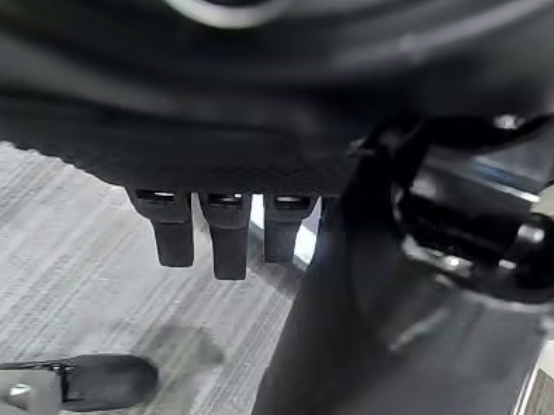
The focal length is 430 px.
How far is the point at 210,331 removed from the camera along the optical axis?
1.875ft

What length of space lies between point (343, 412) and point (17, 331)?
0.544 metres

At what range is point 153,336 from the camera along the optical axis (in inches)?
21.37

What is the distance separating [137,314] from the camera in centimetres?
54.5

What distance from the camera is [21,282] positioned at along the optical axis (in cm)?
51.1

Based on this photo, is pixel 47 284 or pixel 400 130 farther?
pixel 47 284

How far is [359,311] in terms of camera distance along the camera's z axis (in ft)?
0.205

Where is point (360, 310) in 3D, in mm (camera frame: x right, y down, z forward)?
(13, 15, 62)

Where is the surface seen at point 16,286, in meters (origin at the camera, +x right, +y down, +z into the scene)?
(-0.316, 0.096, 0.508)

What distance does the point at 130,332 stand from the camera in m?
0.534

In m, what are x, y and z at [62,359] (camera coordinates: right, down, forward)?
(-0.257, 0.182, 0.490)

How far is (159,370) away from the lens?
0.530m

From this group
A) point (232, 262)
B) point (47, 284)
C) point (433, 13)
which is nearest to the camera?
point (433, 13)

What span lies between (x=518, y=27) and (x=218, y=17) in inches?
1.36

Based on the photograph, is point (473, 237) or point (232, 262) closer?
point (473, 237)

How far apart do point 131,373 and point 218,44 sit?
1.676 ft

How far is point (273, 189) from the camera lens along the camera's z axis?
3.07 inches

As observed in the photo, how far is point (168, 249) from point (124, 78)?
0.098m

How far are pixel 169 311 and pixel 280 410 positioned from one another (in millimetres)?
515

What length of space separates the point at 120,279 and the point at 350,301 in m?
0.540

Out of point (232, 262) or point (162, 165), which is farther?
point (232, 262)

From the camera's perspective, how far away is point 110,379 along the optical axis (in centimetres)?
47.2

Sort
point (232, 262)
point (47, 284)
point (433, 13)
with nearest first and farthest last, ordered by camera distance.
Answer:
point (433, 13), point (232, 262), point (47, 284)
